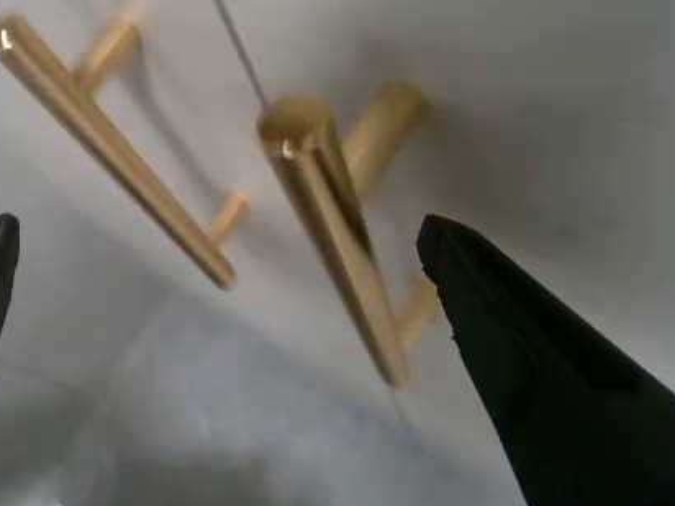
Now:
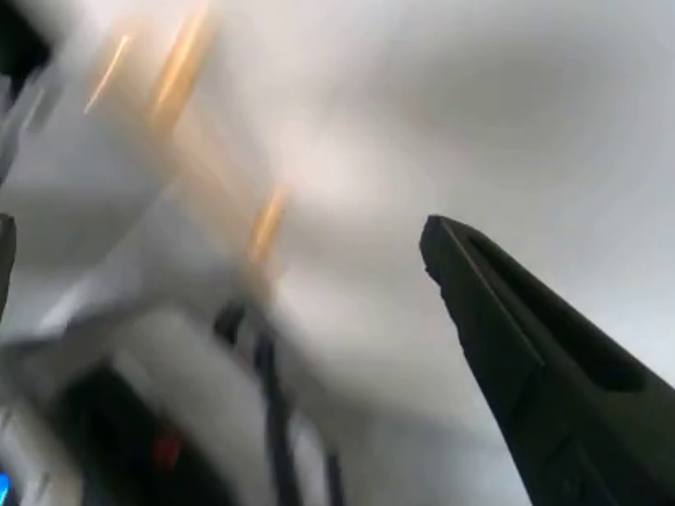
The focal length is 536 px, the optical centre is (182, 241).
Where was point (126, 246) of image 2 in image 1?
[98, 436]
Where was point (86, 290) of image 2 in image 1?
[59, 491]
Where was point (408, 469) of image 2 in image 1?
out of view
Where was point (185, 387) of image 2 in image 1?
out of view
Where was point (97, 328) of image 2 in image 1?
out of view
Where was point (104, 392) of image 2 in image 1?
out of view
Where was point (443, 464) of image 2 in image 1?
out of view
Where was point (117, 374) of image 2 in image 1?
out of view
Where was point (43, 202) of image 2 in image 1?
out of view
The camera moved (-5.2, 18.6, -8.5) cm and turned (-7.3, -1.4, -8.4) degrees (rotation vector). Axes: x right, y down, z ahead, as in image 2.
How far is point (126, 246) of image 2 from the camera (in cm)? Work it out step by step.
Same point in image 1: (98, 436)
Lens distortion: small
Corrected for the turn = (98, 436) rotated by (7.3, 1.4, 8.4) degrees = (92, 349)
Shift in y = 349 - 246 = 103 px
Pixels from centre = 349 - 241 = 108 px
Depth = (focal length · move down - pixels from centre · move ahead) / shift = (536 · 18.6 - 108 · (-8.5)) / 103 = (9969.6 - (-918)) / 103 = 10887.6 / 103 = 105.7 cm
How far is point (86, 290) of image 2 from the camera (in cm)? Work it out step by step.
Same point in image 1: (59, 491)
Lens distortion: small
Corrected for the turn = (59, 491) rotated by (7.3, 1.4, 8.4) degrees = (50, 393)
Shift in y = 393 - 290 = 103 px
Pixels from centre = 393 - 241 = 152 px
Depth = (focal length · move down - pixels from centre · move ahead) / shift = (536 · 18.6 - 152 · (-8.5)) / 103 = (9969.6 - (-1292)) / 103 = 11261.6 / 103 = 109.3 cm
